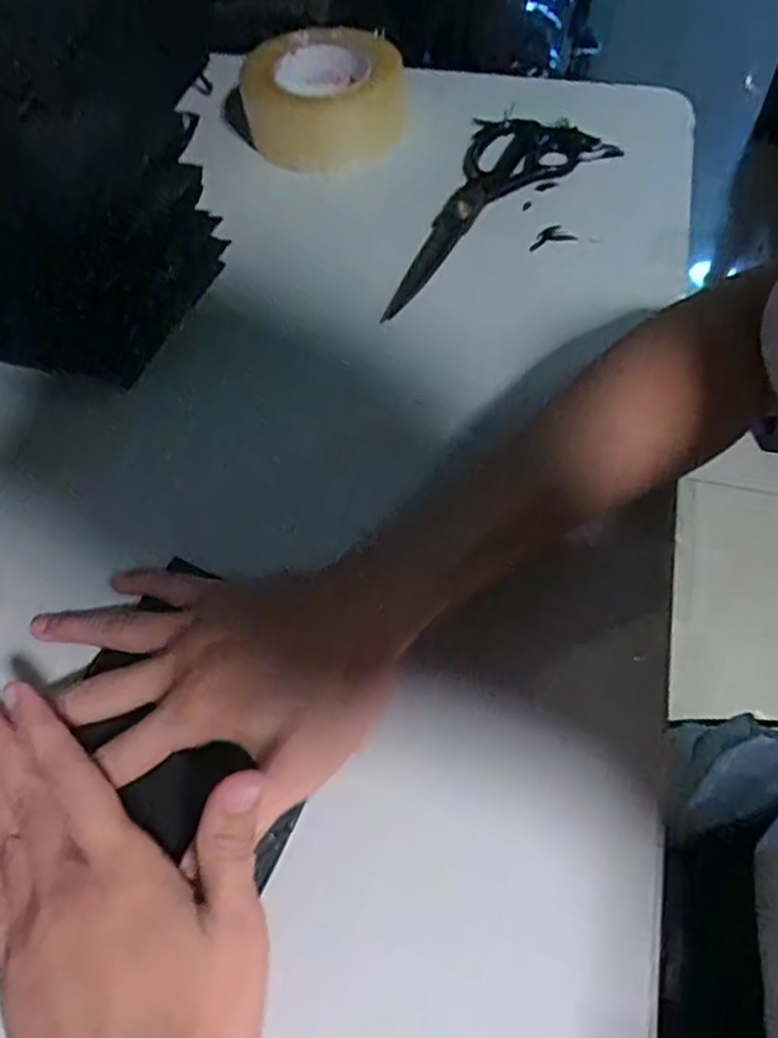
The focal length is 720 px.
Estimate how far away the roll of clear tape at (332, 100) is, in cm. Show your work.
Edges: (241, 100), (406, 100)
Actual span ≈ 13.6 cm
Span in the image = 406 - 241 = 165 px
Distance from the camera = focal length × actual span / span in the image = 720 × 13.6 / 165 = 59.3 cm
